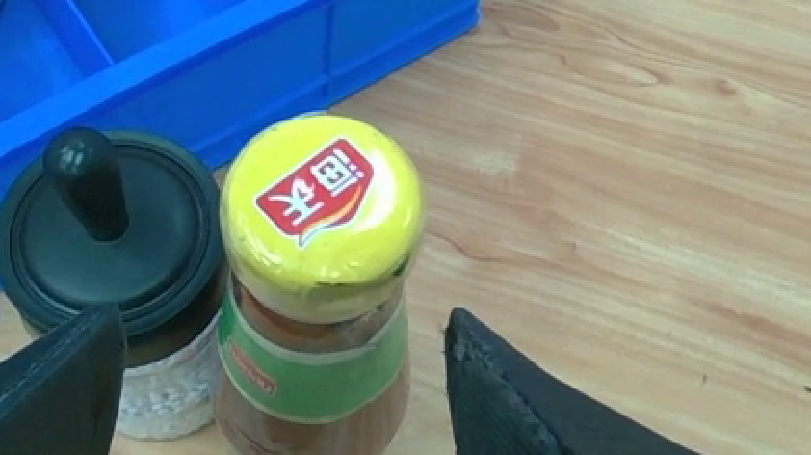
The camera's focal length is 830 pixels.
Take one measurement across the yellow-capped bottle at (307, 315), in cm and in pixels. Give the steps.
True size: about 3.5 cm
Edge pixels: (224, 313), (407, 319)
Size in the image = sqrt((407 - 224)^2 + (319 - 313)^2) = 183 px
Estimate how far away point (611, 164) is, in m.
0.356
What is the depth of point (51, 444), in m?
0.114
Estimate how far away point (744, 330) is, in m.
0.323
